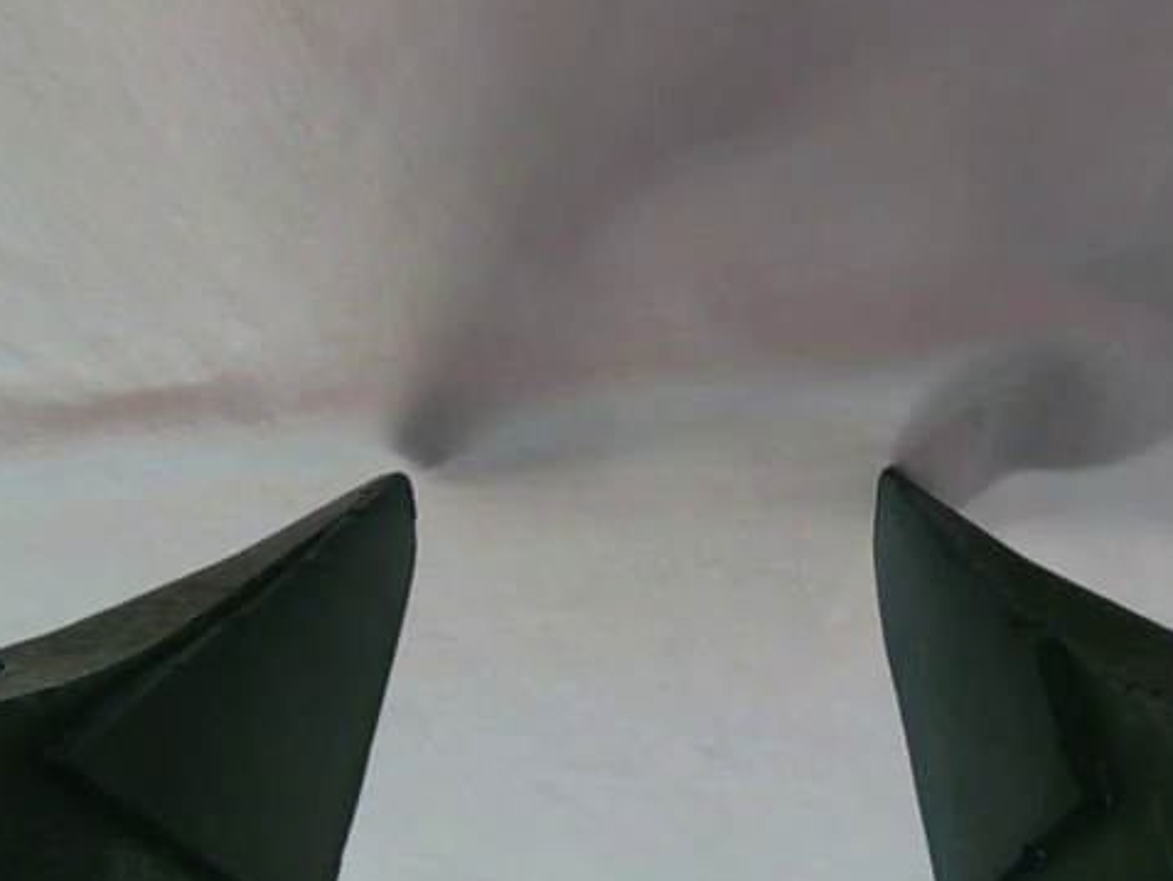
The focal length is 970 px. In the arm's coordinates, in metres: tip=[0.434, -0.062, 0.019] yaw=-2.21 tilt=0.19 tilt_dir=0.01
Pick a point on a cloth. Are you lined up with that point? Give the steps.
Cloth: at (635, 166)
Going straight down, the gripper lands at: (643, 475)
Offset right in the picture ≈ 0.000 m
Offset up in the picture ≈ 0.055 m
Picture right, in the arm's axes = (cos(yaw), sin(yaw)) = (cos(-2.21), sin(-2.21)) = (-0.597, -0.803)
Picture up, in the arm's axes = (-sin(yaw), cos(yaw)) = (0.803, -0.597)
Move = offset right × picture right + offset up × picture up = 0.000 × (-0.597, -0.803) + 0.055 × (0.803, -0.597) = (0.044, -0.033) m
Goal = tip + move = (0.434, -0.062) + (0.044, -0.033) = (0.478, -0.095) m
Distance to move = √(0.044² + (-0.033)²) = 0.055 m
Lined up (within 0.02 m)? 0.055 ≥ 0.02, so no
